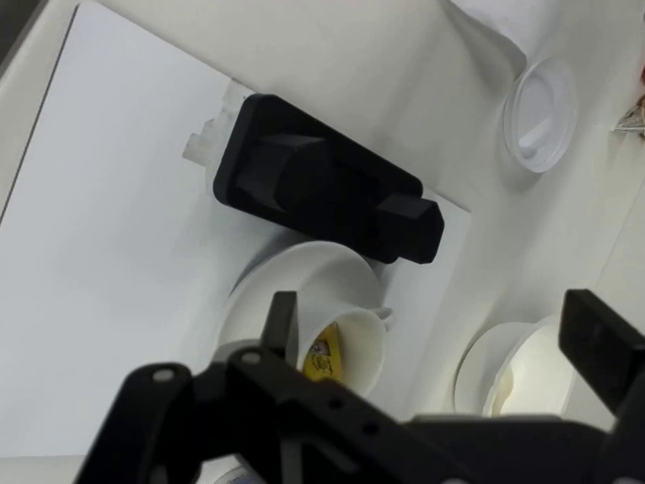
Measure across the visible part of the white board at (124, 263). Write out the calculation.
Physical span ≈ 20.0 cm
Edges: (57, 454), (196, 60)
Span in pixels = √((196 − 57)² + (454 − 60)²) = 418 px
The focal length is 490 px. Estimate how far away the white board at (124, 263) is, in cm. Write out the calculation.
Depth = focal length × physical span ÷ span in pixels = 490 × 20.0 ÷ 418 = 23.4 cm
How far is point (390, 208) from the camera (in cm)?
30.3
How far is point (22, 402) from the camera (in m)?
0.223
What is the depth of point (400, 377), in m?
0.406
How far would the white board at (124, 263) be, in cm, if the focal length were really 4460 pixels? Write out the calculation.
Depth = focal length × physical span ÷ span in pixels = 4460 × 20.0 ÷ 418 = 213.4 cm
